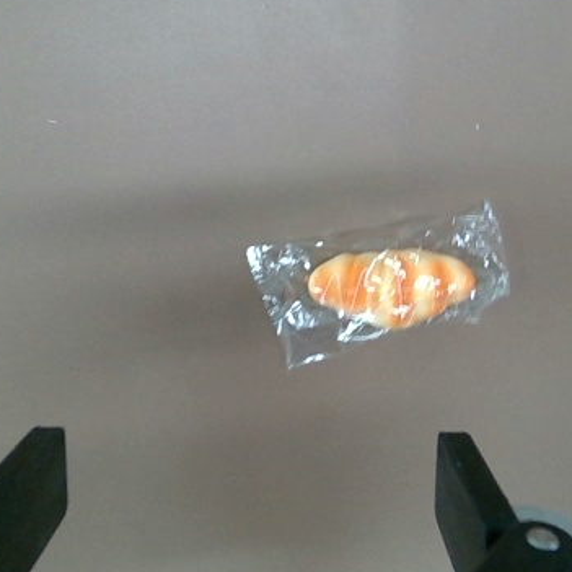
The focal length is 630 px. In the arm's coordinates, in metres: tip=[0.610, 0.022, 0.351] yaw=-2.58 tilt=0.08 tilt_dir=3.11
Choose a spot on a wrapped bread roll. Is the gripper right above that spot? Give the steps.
Wrapped bread roll: pixel (388, 286)
Where the gripper would land: (247, 180)
Offset right in the image ≈ 0.110 m
Offset up in the image ≈ -0.081 m
Image right, in the arm's axes = (cos(yaw), sin(yaw)) = (cos(-2.58), sin(-2.58)) = (-0.846, -0.533)
Image up, in the arm's axes = (-sin(yaw), cos(yaw)) = (0.533, -0.846)
Move = offset right × image right + offset up × image up = 0.110 × (-0.846, -0.533) + (-0.081) × (0.533, -0.846) = (-0.136, 0.010) m
New position = tip + move = (0.610, 0.022) + (-0.136, 0.010) = (0.474, 0.032) m
Length of the move = √((-0.136)² + 0.010²) = 0.136 m
Lined up (within 0.02 m)? 0.136 ≥ 0.02, so no
